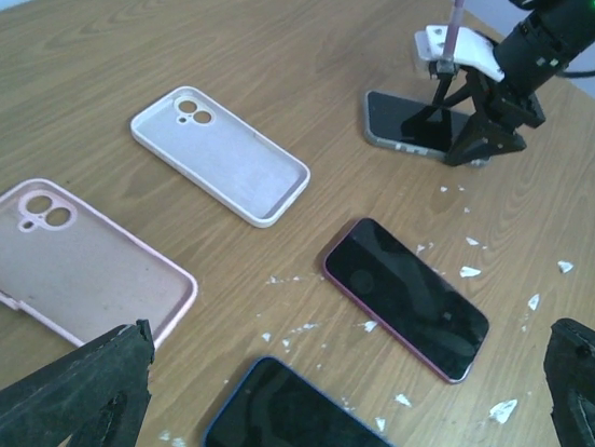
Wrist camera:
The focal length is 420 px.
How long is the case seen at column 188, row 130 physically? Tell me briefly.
I'd put the case seen at column 188, row 130 at 15.4 cm.

